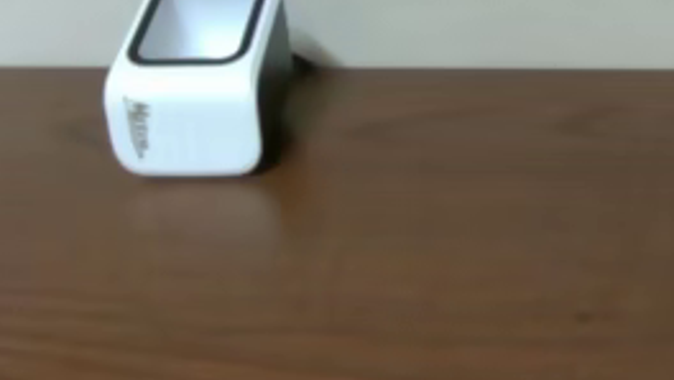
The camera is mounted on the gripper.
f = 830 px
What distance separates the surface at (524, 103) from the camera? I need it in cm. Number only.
55.9

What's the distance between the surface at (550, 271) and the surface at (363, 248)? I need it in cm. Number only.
9.8

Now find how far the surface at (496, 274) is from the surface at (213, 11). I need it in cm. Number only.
25.3

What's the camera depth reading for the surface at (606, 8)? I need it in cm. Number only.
56.7

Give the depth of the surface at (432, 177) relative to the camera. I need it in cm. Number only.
48.8

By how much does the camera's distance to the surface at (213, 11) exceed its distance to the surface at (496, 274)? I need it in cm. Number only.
13.6

